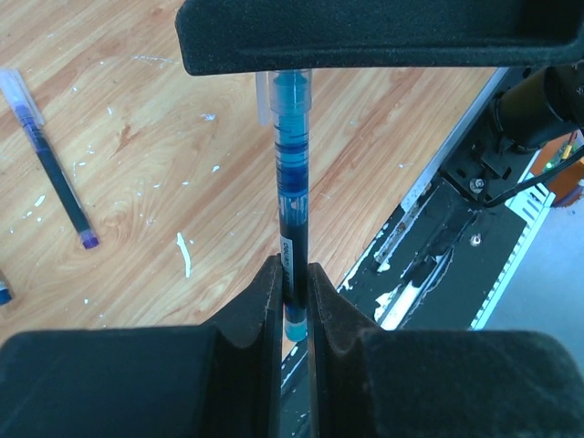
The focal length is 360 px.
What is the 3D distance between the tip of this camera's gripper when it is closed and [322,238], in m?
0.148

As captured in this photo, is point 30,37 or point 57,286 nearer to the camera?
point 57,286

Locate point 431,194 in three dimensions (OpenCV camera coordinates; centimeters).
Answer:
(12.3, -2.5, 32.8)

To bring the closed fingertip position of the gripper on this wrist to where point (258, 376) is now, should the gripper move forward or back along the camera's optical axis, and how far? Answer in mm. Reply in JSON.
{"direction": "back", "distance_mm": 78}

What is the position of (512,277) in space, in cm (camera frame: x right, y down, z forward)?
(20.2, 5.2, 33.2)

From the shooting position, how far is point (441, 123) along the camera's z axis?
1.121 feet

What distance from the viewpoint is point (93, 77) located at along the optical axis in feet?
0.890

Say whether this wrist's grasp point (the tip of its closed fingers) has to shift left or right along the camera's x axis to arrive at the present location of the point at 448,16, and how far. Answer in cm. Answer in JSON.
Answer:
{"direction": "right", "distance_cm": 3.1}

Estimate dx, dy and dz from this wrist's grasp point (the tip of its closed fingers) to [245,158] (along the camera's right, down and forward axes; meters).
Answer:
(-0.042, -0.071, 0.141)

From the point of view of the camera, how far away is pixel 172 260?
26.5 cm

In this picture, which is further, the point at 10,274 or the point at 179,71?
the point at 179,71

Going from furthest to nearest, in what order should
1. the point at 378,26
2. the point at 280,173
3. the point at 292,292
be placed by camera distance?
the point at 292,292
the point at 280,173
the point at 378,26

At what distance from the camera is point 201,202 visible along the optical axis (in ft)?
0.907

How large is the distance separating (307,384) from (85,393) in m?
0.270

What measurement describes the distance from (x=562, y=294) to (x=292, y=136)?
37.3 cm

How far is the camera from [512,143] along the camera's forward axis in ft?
1.104

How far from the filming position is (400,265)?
309 mm

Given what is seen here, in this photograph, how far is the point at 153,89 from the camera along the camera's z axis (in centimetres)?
28.1

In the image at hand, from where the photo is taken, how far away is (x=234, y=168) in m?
0.287

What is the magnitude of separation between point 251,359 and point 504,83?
406 mm

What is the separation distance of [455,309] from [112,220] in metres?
0.290

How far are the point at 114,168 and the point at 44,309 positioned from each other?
0.358ft

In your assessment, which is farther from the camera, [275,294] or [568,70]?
[568,70]

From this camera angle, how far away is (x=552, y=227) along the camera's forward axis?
352 mm

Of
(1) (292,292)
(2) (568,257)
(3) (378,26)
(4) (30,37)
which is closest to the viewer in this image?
(3) (378,26)

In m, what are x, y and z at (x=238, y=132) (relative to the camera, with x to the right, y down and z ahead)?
(-0.048, -0.073, 0.292)

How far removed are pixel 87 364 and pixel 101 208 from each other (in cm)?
26.0
